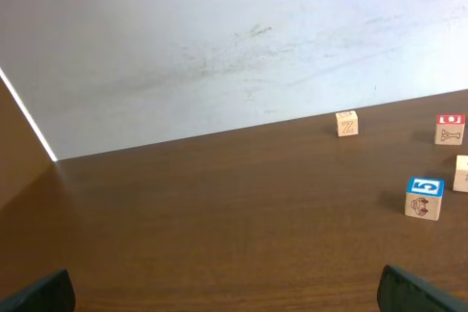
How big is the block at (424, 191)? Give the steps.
True span ≈ 4.0 cm
Endpoints: (420, 217), (427, 178)
Span in pixels = √((427 − 420)² + (217 − 178)²) = 40 px
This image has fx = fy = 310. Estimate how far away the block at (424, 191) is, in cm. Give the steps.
Distance = focal length × true span / span in pixels = 310 × 4.0 / 40 = 31.0 cm
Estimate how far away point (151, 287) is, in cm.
32.4
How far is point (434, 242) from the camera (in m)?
0.29
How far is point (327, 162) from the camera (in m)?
0.44
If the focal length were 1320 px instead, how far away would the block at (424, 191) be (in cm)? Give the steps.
Distance = focal length × true span / span in pixels = 1320 × 4.0 / 40 = 132.0 cm
